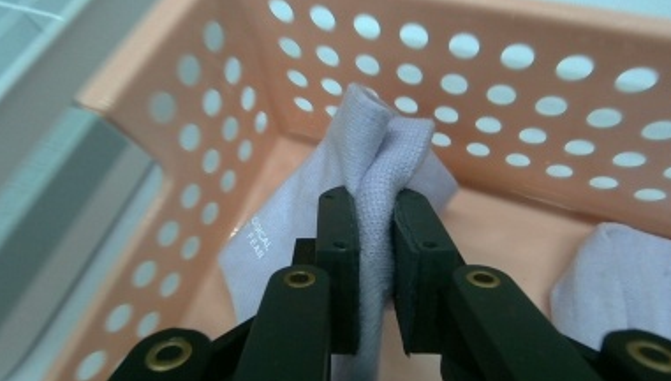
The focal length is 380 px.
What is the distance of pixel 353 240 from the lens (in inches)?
3.03

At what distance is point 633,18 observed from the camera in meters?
0.091

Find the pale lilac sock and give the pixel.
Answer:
[388, 159]

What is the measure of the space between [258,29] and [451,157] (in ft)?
0.293

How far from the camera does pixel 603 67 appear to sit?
100 mm

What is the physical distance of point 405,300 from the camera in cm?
8.0

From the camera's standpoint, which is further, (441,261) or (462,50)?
(462,50)

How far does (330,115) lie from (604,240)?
4.46 inches

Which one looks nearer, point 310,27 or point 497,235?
point 310,27

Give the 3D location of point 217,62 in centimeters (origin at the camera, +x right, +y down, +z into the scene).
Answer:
(-4.0, -4.3, 13.0)

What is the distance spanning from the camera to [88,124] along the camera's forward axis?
0.097 meters

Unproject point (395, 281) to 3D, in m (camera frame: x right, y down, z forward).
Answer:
(0.014, 0.021, 0.087)

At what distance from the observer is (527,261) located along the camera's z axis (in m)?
0.147

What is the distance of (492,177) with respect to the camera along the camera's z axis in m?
0.156

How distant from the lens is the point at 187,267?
5.70 inches

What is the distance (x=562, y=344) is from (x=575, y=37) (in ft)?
0.262

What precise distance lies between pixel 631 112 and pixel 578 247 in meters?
0.060

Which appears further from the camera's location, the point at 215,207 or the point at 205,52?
the point at 215,207
